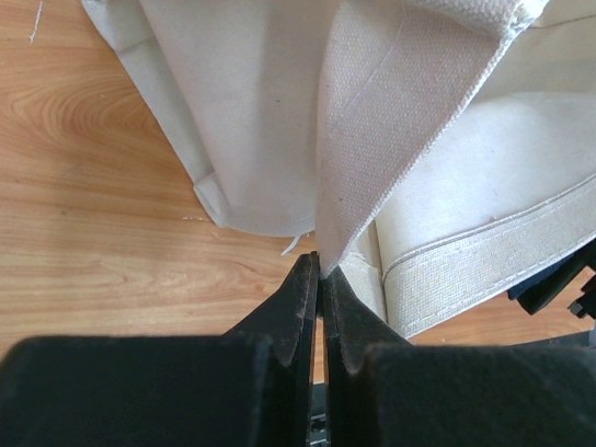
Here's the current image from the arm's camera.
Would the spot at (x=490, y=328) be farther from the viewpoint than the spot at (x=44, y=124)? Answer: yes
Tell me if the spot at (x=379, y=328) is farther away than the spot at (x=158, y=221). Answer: no
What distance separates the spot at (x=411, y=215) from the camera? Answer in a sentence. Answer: It's 17 cm away.
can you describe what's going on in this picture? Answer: a dark gripper is reaching in from the bottom, with its tips closed at a fold of cream-coloured cloth. the cloth has stitched edges and a few loose threads, and it's over a wood-grain surface. some black items are partly visible over on the right.
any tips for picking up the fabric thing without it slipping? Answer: pinch a thick folded edge or hem firmly and lift slowly, since the cloth is floppy and can sag.
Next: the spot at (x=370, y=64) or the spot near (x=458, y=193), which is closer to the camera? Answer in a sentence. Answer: The spot at (x=370, y=64) sits closer.
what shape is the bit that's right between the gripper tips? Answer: it's a narrow, tapering point that widens out as it goes up.
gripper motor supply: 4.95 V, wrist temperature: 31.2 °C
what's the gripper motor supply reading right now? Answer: 4.95 V
